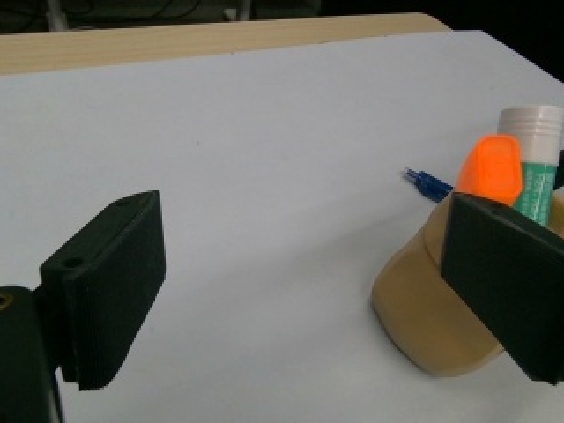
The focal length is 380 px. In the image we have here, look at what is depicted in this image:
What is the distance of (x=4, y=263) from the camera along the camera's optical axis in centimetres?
19.0

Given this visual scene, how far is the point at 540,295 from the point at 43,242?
0.218 m

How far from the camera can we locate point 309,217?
0.251m

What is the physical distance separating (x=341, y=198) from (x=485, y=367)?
13.2 centimetres

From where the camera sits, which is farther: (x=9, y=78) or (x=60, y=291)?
(x=9, y=78)

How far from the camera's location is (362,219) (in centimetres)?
26.0

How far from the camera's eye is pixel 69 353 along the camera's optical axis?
2.78 inches

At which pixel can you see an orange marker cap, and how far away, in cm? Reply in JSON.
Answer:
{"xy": [494, 170], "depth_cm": 12.8}

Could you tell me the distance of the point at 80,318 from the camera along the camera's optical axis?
0.068m

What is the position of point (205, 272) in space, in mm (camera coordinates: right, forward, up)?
(-42, 210, -33)

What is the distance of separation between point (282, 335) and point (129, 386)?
0.075 metres

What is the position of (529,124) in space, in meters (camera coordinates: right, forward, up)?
(0.109, 0.168, 0.038)

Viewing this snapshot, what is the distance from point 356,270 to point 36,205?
0.190 meters

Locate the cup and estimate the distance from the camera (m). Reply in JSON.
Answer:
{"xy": [425, 318], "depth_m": 0.181}

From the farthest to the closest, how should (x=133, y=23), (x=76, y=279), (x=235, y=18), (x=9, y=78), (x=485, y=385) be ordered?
(x=235, y=18) → (x=133, y=23) → (x=9, y=78) → (x=485, y=385) → (x=76, y=279)

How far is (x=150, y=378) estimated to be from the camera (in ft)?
0.561

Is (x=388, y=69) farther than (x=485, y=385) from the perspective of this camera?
Yes

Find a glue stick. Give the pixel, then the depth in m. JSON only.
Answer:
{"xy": [534, 159], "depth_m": 0.167}

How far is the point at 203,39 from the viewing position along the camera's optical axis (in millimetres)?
407

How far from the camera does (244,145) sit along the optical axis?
28.3 centimetres
